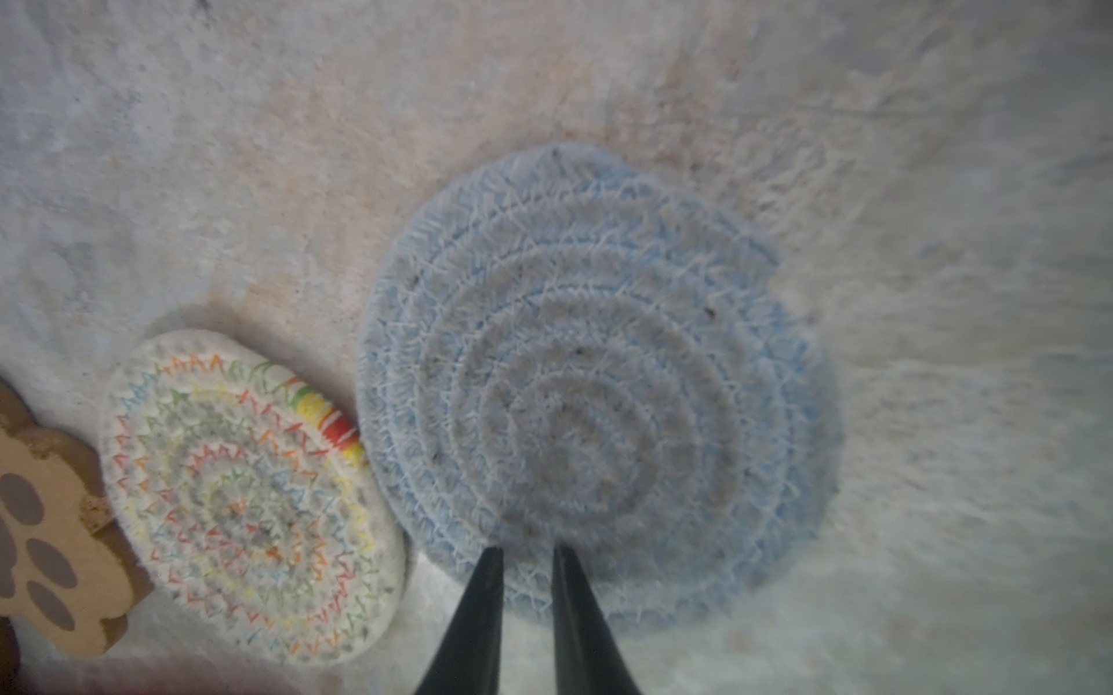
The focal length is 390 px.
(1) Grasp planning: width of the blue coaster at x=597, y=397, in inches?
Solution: Somewhere near 3.9 inches.
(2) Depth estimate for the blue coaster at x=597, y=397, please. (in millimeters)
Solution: The depth is 82 millimeters.
